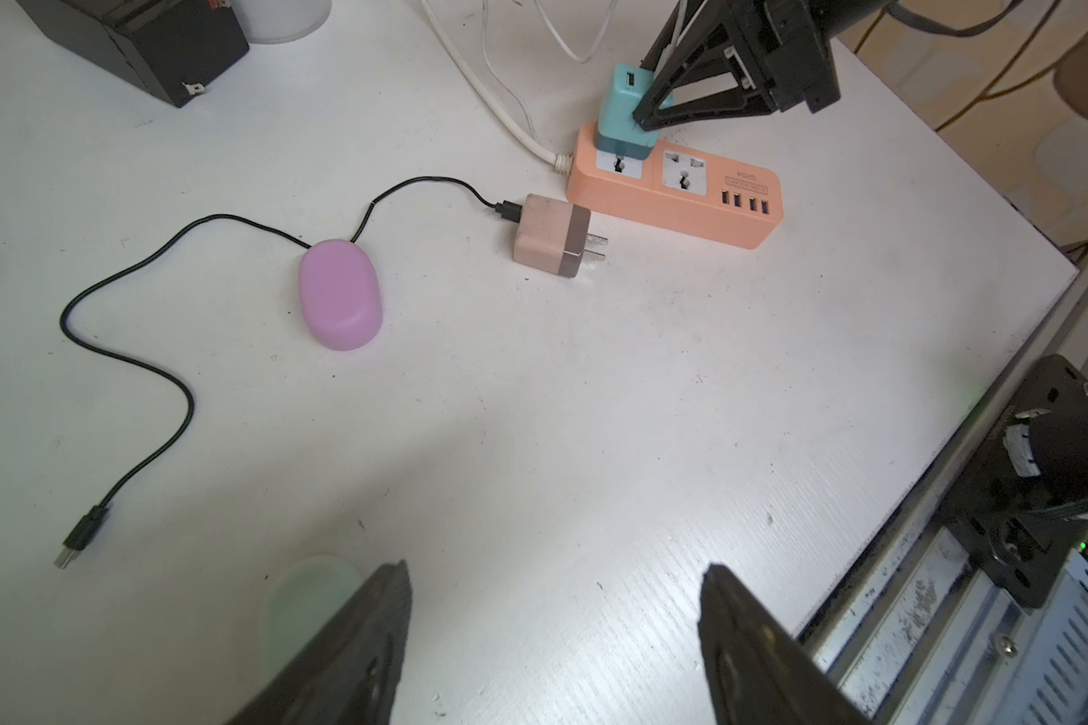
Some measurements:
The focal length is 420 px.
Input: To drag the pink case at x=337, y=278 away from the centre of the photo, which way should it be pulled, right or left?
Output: left
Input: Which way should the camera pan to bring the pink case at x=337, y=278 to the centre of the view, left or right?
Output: left
